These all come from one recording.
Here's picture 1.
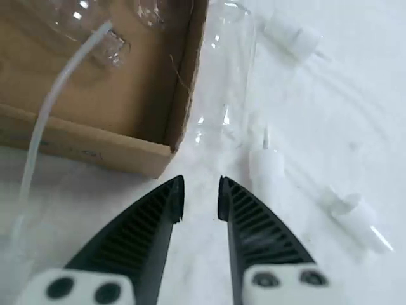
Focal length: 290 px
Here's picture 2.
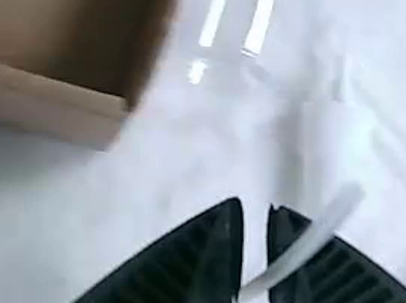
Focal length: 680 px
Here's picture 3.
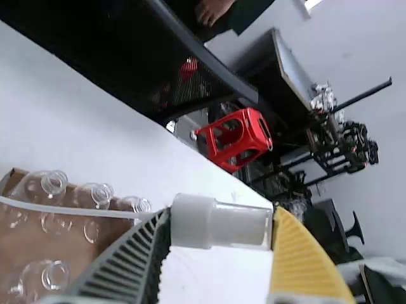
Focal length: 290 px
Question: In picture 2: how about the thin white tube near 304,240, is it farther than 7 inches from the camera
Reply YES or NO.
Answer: NO

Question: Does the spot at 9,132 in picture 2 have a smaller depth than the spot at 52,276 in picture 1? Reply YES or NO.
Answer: NO

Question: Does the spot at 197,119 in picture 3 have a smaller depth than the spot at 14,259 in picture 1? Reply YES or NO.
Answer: NO

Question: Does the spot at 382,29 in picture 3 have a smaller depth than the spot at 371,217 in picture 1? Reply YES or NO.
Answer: NO

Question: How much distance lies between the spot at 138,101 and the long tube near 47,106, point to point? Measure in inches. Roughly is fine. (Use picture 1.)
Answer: about 2 inches

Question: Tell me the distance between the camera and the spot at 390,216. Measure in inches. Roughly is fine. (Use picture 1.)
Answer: about 9 inches

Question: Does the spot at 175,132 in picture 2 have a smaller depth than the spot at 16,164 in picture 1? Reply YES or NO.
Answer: NO

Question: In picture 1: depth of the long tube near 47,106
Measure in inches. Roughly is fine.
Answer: about 7 inches

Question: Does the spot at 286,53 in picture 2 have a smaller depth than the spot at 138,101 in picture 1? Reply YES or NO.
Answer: NO

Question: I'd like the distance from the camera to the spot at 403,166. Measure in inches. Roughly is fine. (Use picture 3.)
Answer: about 88 inches

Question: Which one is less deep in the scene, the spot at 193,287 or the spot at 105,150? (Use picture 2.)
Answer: the spot at 193,287

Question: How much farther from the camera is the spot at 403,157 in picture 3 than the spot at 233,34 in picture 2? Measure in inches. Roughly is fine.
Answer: 80 inches

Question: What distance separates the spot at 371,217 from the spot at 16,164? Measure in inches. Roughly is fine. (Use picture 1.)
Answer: about 9 inches

